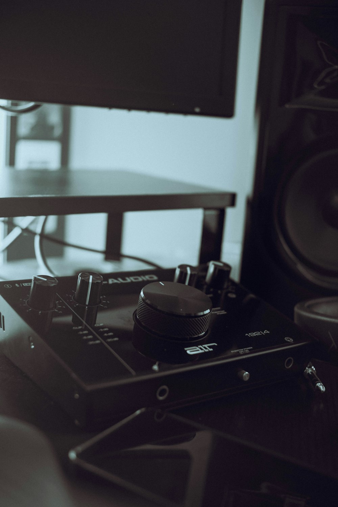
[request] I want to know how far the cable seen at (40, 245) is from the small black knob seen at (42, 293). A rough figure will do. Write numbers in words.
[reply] twenty-eight centimetres
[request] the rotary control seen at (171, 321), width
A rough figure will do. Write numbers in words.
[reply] five centimetres
